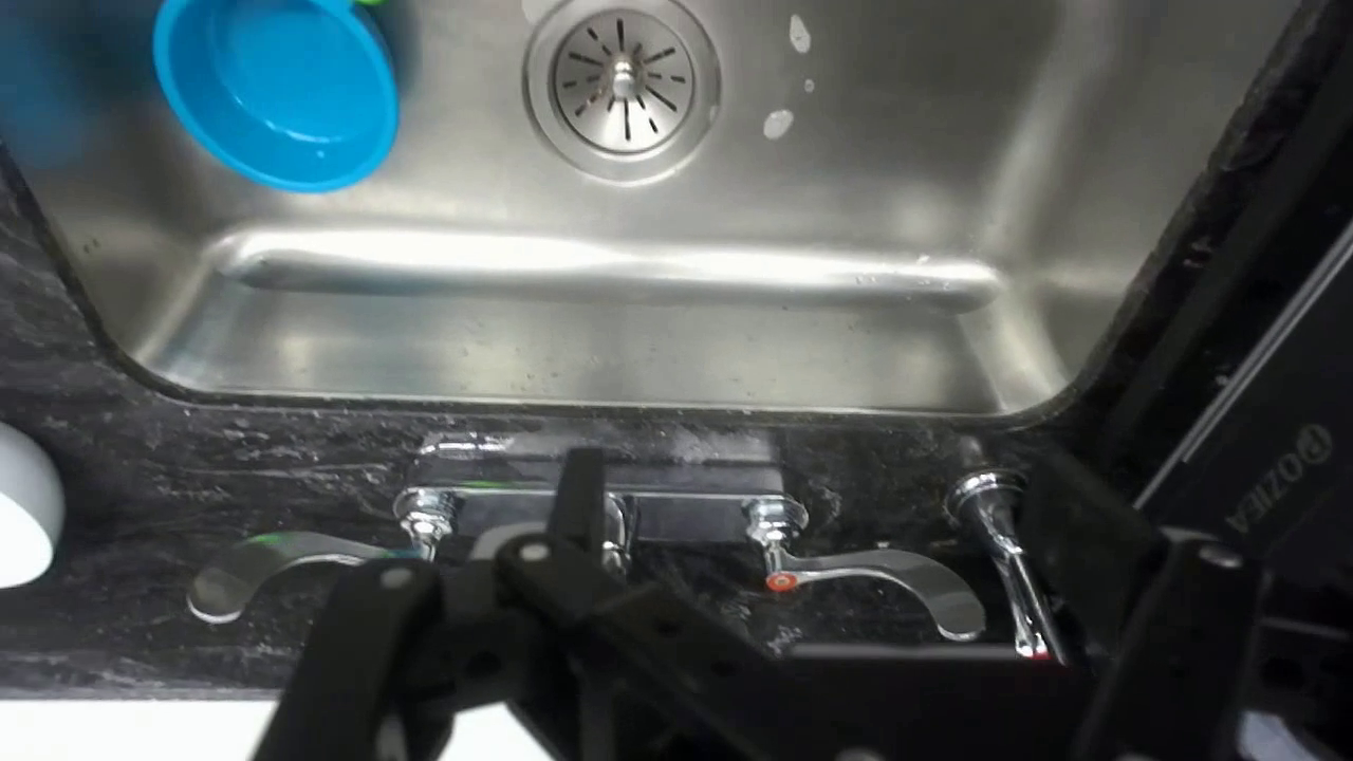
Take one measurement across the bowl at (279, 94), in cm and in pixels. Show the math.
True size ≈ 12.5 cm
Edge pixels: (164, 96), (397, 96)
Apparent size = 397 - 164 = 233 px
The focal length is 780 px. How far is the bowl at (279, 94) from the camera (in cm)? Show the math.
Depth = focal length × true size / apparent size = 780 × 12.5 / 233 = 41.8 cm
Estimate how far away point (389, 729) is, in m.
0.082
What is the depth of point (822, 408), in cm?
47.7
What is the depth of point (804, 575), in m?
0.456
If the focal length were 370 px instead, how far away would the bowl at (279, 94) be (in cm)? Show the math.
Depth = focal length × true size / apparent size = 370 × 12.5 / 233 = 19.8 cm
